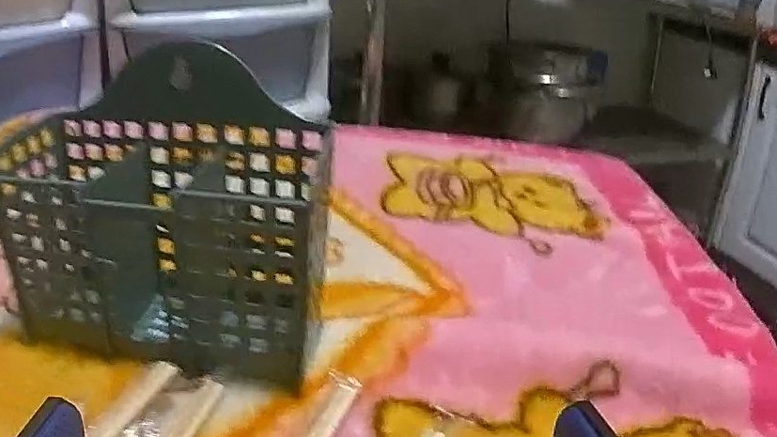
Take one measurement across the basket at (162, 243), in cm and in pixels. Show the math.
Real size ≈ 17.4 cm
Opposite edges: (127, 358), (188, 42)
Size in the image = √((188 - 127)² + (358 - 42)²) = 322 px
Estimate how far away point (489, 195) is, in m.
0.519
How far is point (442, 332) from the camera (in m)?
0.316
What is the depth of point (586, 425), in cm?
9.5
